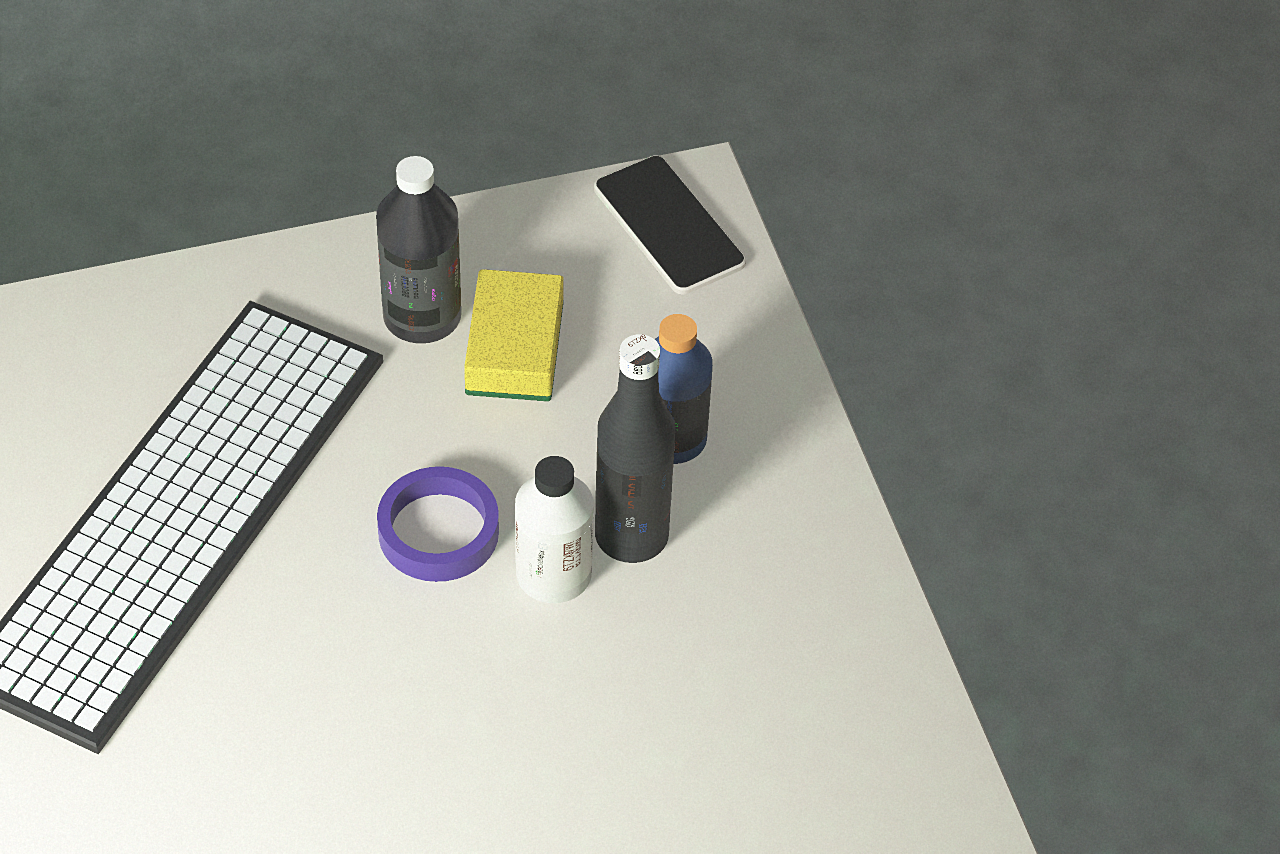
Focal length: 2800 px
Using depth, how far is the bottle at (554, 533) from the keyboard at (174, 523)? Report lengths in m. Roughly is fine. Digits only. 0.3
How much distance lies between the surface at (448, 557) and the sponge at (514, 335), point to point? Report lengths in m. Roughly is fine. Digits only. 0.2
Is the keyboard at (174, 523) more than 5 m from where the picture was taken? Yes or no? No
